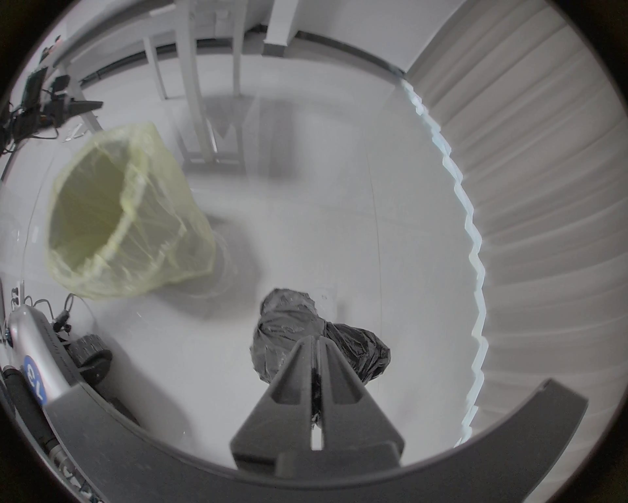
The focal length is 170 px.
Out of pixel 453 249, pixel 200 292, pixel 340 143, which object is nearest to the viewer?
pixel 200 292

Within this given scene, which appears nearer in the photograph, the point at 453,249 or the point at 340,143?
the point at 340,143

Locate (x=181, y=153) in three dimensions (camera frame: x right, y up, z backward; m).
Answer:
(-0.396, 0.294, -0.381)

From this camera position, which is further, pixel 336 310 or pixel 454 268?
pixel 454 268

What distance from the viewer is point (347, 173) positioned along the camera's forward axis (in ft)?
1.730

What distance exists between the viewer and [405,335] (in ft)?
1.505

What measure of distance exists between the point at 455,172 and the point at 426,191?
466mm

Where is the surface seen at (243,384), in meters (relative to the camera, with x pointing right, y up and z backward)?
(-0.162, -0.302, -0.310)

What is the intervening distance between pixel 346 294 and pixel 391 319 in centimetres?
16.9

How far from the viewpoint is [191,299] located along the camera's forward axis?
1.062 feet

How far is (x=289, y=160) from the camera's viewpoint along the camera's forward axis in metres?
0.474

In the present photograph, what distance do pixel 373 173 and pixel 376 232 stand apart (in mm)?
238

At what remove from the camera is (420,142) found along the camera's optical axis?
0.774 meters

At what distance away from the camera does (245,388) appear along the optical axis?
310mm

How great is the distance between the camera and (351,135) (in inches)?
23.18

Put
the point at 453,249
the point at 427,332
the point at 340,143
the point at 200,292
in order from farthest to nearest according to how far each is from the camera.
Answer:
1. the point at 453,249
2. the point at 340,143
3. the point at 427,332
4. the point at 200,292

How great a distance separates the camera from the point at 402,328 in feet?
1.509

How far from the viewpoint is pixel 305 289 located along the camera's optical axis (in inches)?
15.96

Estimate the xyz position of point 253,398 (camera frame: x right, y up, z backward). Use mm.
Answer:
(-142, -341, -308)

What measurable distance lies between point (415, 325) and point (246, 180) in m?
0.673

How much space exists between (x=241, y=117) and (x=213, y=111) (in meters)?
0.116

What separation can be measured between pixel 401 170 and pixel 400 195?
14.3cm

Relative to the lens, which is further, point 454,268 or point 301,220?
point 454,268
